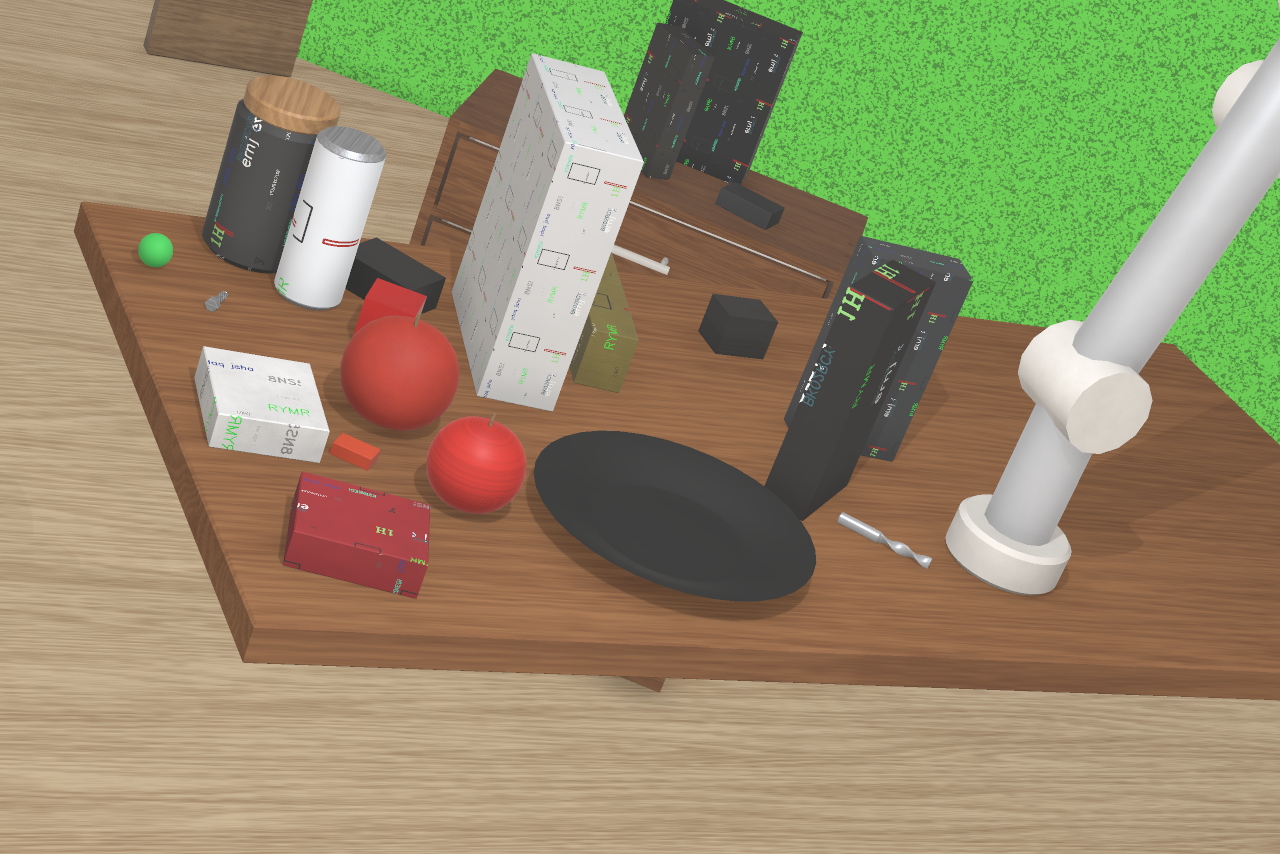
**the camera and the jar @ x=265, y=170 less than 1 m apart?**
No.

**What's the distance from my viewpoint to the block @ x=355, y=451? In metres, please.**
1.61

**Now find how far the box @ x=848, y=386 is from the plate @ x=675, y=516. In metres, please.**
0.16

